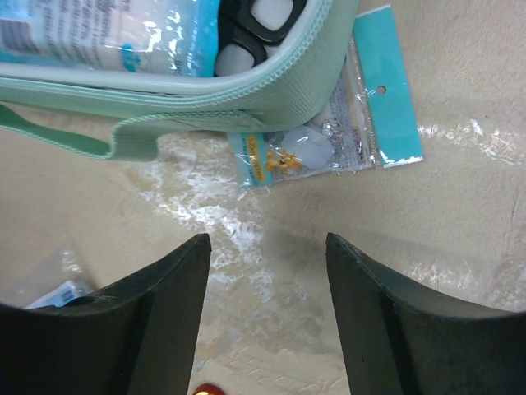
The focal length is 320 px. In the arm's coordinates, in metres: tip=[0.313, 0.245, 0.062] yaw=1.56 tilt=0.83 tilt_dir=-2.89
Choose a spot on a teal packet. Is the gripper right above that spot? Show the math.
Teal packet: pixel (364, 129)
Where the gripper would land: (287, 227)
Error right in the picture: about 0.042 m
Error up in the picture: about 0.054 m
Picture right, in the arm's axes = (cos(yaw), sin(yaw)) = (cos(1.56), sin(1.56)) = (0.011, 1.000)
Picture up, in the arm's axes = (-sin(yaw), cos(yaw)) = (-1.000, 0.011)
Move = error right * picture right + error up * picture up = 0.042 * (0.011, 1.000) + 0.054 * (-1.000, 0.011) = (-0.054, 0.043) m
Goal = tip + move = (0.313, 0.245) + (-0.054, 0.043) = (0.259, 0.288) m
Length of the move = sqrt((-0.054)^2 + 0.043^2) = 0.069 m
Lined up (within 0.02 m)? 0.069 >= 0.02, so no
